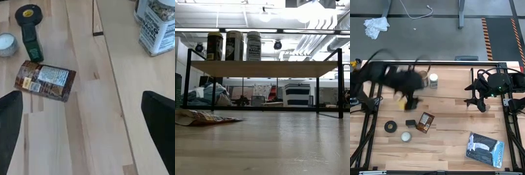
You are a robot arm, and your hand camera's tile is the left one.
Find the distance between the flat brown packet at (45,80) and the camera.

47.9 centimetres

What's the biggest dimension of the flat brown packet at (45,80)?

12.5 centimetres

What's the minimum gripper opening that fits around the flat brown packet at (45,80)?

7.2 centimetres

